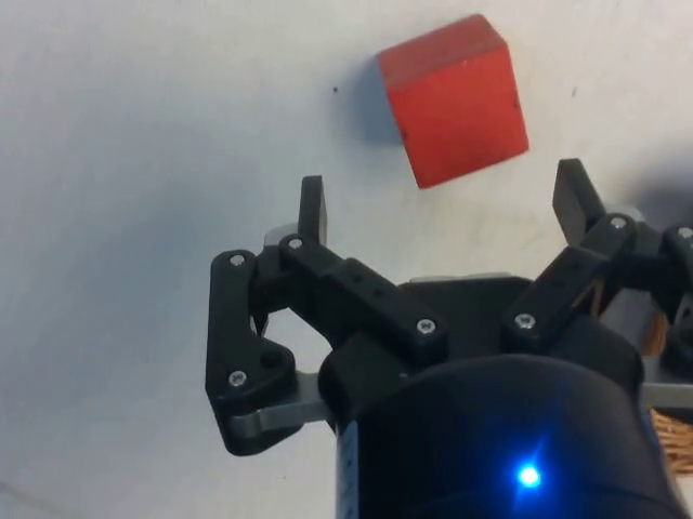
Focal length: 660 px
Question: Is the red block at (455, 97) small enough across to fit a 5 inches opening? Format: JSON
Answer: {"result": true}

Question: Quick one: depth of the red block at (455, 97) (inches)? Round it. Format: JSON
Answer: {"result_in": 11}

